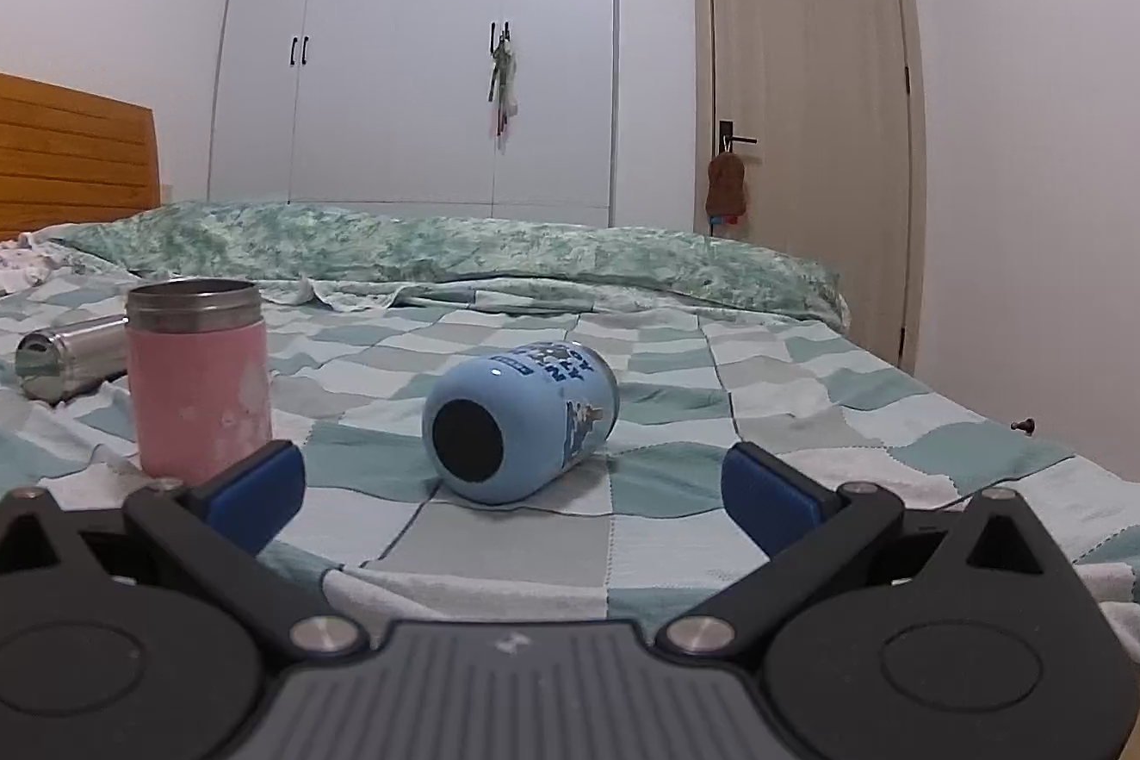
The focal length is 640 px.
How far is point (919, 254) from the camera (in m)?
2.115
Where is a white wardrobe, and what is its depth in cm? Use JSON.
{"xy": [420, 18], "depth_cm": 235.7}
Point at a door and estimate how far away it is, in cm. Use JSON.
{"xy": [808, 113], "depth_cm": 215.4}
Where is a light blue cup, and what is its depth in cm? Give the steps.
Location: (521, 423)
Opposite edges: (496, 352), (547, 485)
Size in pixels = sqrt((547 - 496)^2 + (485 - 352)^2) = 142 px
Real size: about 7.7 cm
Depth = focal length * real size / size in pixels = 640 * 7.7 / 142 = 34.7 cm
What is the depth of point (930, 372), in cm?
205.9
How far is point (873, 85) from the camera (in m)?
2.097
